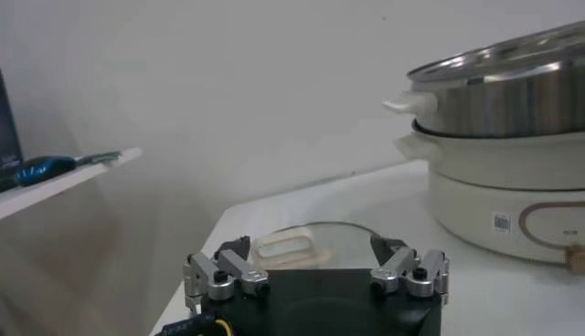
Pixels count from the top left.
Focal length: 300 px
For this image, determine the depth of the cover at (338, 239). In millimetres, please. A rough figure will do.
471 mm.

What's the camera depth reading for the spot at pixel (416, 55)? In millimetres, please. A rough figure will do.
649 mm.

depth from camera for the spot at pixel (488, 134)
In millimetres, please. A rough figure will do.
295 mm.

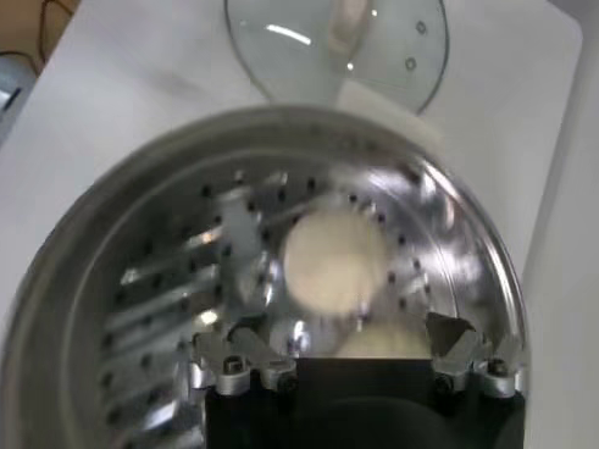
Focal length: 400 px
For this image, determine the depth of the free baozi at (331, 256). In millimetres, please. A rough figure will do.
269 mm.

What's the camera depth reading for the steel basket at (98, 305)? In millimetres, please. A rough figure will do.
259 mm.

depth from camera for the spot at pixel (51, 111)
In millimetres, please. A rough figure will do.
415 mm.

